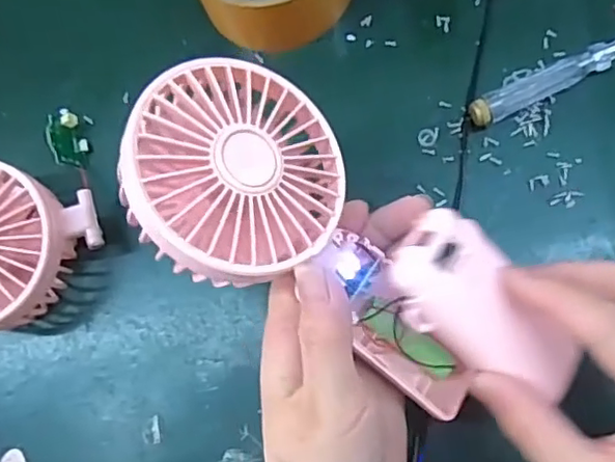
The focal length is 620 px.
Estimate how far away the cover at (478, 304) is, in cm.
25.5
